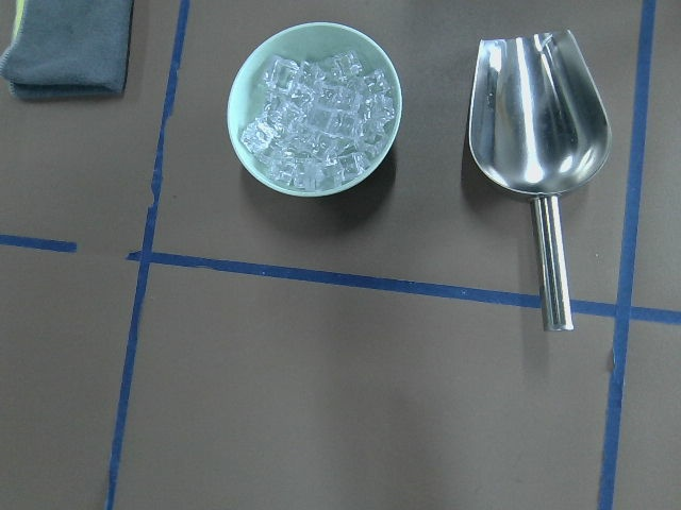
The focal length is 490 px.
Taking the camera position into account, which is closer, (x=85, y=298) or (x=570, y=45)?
(x=570, y=45)

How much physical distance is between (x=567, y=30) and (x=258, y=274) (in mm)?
326

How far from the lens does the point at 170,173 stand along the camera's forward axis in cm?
44.9

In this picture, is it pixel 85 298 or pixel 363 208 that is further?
pixel 85 298

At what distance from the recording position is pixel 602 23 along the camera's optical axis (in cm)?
39.4

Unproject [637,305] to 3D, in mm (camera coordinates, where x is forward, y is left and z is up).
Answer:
(372, -224, -39)

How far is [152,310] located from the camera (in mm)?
441

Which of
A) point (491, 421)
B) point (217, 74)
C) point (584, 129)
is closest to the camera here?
point (584, 129)

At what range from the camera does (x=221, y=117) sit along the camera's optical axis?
44.5 centimetres

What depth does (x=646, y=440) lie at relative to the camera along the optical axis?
1.190 ft

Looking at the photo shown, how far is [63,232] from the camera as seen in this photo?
46.3cm

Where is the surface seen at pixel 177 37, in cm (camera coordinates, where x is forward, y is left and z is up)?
(45.9, 15.4, 20.2)

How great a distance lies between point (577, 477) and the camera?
1.210 feet

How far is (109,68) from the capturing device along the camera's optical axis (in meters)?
0.451

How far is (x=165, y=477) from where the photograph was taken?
0.426 metres

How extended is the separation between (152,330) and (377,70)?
0.294 metres

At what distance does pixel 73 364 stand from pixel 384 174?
13.00 inches

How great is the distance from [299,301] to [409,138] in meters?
0.166

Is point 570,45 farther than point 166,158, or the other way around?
point 166,158

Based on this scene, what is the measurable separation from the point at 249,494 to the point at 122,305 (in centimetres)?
20.0

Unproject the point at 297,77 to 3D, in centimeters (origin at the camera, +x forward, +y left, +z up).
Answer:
(39.3, 3.5, 14.1)

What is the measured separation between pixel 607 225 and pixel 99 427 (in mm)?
462

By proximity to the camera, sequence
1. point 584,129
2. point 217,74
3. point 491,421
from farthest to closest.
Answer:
point 217,74 → point 491,421 → point 584,129
